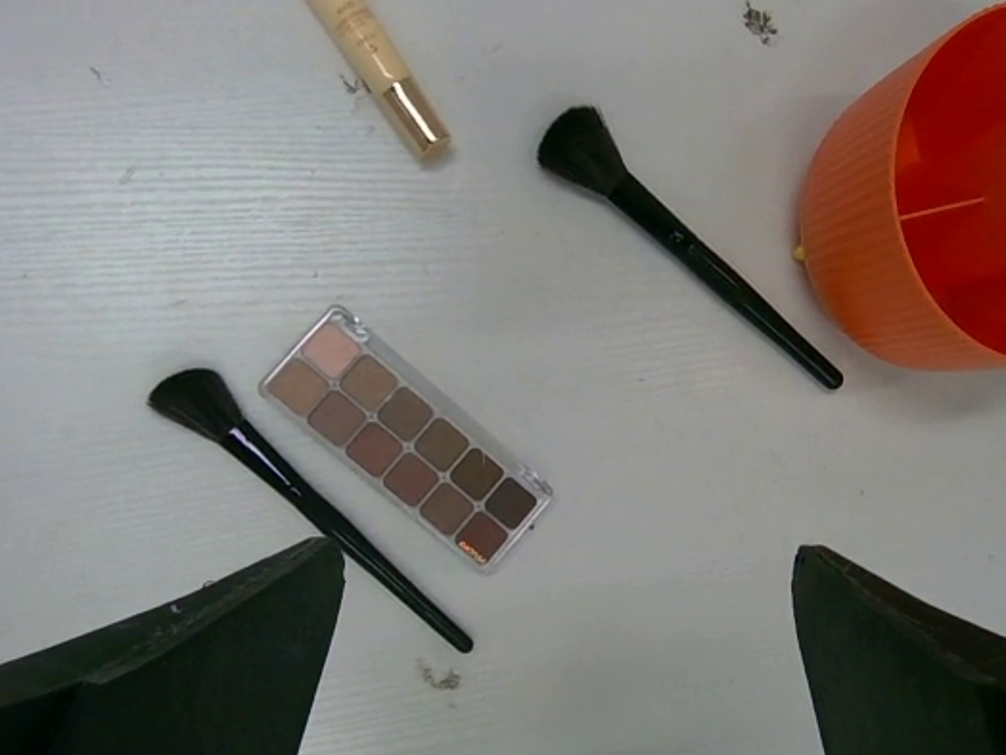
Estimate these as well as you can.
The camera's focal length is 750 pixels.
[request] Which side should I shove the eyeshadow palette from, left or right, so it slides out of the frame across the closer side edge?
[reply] right
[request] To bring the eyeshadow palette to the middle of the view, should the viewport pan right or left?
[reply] left
